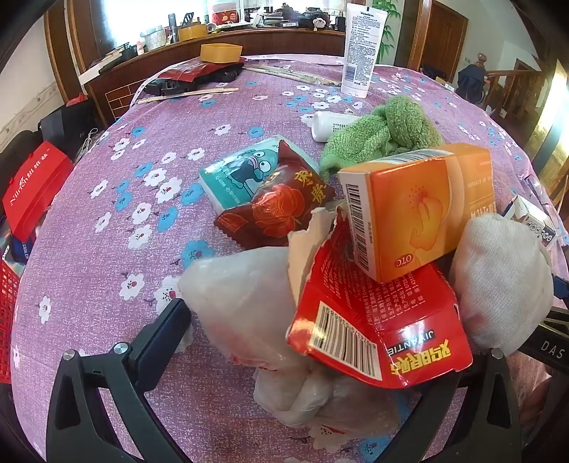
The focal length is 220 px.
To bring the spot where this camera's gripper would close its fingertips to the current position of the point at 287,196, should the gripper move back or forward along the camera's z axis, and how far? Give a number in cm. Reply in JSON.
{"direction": "back", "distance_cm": 2.0}

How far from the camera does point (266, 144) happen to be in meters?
0.15

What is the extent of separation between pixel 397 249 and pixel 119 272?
0.532 ft

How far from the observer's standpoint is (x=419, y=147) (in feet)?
0.42

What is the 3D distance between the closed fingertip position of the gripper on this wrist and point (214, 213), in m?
0.07

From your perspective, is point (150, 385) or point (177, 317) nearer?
point (150, 385)

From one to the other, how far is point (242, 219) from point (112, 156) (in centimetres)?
22.8

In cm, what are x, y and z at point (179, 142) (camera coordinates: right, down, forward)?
(-11.1, -10.1, 19.9)

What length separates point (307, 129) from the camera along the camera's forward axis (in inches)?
8.13

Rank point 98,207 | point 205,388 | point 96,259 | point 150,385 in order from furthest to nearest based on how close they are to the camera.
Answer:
point 98,207 > point 96,259 > point 205,388 > point 150,385

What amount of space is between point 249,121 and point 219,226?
0.529ft

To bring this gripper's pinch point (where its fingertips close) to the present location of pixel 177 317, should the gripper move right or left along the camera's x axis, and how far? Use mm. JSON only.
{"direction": "left", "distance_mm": 52}

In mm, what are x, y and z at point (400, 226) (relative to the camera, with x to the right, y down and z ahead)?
(37, -4, 63)

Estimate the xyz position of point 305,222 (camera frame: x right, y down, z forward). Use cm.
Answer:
(1.1, -0.8, 11.4)

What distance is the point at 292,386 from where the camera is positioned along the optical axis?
0.212 ft

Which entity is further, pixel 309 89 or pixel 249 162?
pixel 309 89

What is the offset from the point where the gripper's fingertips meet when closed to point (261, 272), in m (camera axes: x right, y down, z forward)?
(-0.007, -0.023, -0.058)

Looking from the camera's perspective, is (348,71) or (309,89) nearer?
(348,71)

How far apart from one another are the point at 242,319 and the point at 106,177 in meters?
0.23

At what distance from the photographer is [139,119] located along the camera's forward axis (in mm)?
237

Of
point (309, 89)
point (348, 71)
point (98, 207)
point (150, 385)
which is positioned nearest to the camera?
point (150, 385)

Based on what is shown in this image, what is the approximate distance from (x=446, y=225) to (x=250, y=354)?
0.278 ft

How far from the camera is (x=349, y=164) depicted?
5.90 inches

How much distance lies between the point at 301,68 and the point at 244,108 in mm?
218

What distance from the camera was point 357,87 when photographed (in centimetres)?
26.4

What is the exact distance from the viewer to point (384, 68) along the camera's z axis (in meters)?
0.42

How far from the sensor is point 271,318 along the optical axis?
67 millimetres
